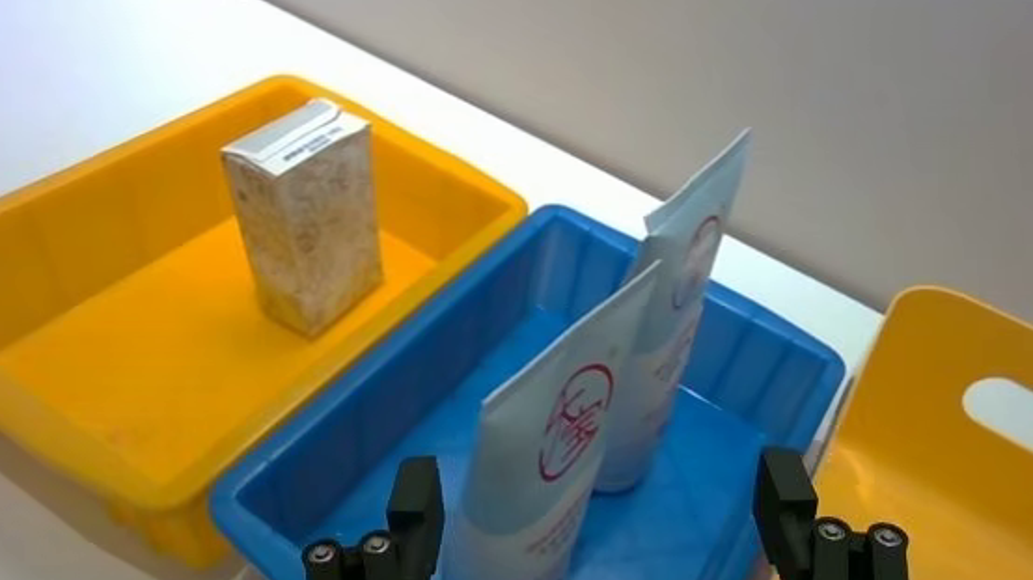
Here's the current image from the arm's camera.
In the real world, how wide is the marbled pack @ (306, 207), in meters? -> 0.067m
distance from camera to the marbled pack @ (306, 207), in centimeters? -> 33.7cm
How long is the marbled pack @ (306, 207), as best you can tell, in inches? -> 4.3in
